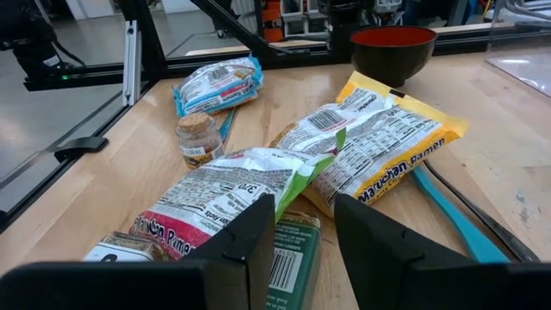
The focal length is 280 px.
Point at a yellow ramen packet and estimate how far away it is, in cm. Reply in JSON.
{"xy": [399, 129], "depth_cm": 22.7}
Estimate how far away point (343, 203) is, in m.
0.095
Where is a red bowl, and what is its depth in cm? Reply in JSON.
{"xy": [393, 47], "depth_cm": 34.8}
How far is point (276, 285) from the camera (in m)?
0.138
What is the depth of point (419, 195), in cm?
23.2
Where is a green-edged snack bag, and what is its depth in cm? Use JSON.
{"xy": [256, 171], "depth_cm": 17.2}
